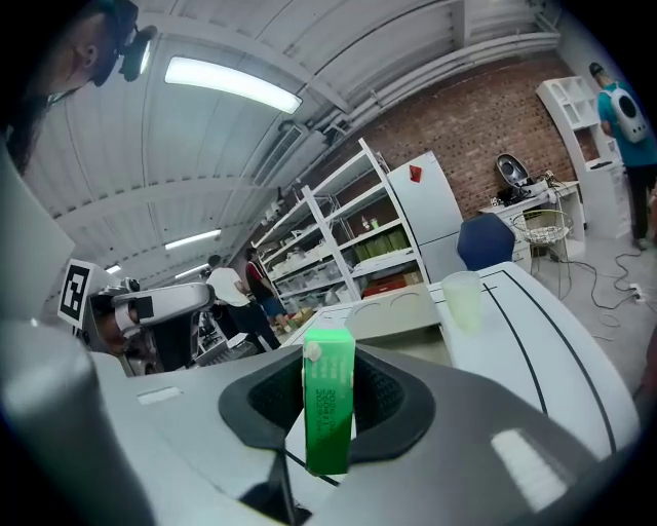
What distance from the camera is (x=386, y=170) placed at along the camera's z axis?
6.119 ft

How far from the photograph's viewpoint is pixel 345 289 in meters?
2.396

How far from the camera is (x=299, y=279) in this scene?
106.15 inches

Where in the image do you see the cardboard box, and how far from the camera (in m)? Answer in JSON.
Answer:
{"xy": [400, 313], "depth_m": 0.337}

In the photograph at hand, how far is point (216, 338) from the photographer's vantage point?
3.959 m

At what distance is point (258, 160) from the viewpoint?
6.818 ft

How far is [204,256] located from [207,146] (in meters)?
4.097

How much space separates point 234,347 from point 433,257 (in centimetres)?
208.9

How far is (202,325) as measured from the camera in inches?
150.13

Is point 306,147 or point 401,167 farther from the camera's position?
point 306,147

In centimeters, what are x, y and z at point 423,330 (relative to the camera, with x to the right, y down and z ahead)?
(20.6, 13.9, 29.4)

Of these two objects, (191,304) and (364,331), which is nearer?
(191,304)

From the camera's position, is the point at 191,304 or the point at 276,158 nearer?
the point at 191,304

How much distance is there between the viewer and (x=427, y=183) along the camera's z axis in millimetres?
1258

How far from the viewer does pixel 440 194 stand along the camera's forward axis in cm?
122.8

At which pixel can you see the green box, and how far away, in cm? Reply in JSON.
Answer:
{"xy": [329, 380], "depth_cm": 7.8}

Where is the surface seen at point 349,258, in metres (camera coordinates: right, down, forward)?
(0.319, -0.124, 2.378)

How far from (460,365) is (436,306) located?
8.06 inches

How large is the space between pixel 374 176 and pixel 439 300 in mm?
2214
